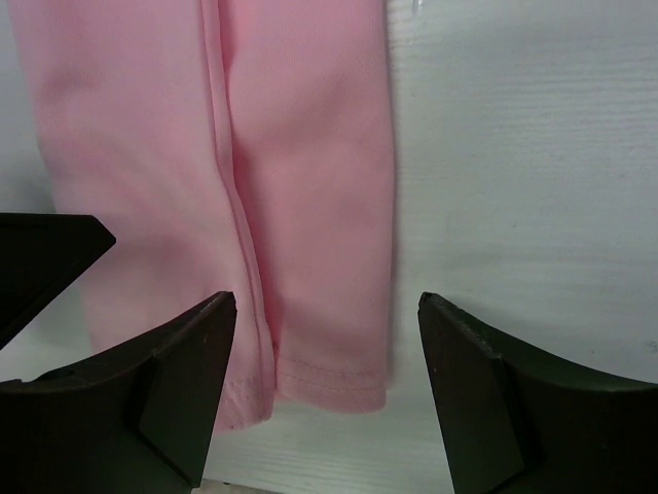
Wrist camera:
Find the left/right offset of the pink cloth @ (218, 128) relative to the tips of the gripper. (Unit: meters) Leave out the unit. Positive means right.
-0.042
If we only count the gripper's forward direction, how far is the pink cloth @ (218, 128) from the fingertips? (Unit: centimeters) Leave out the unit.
5.6
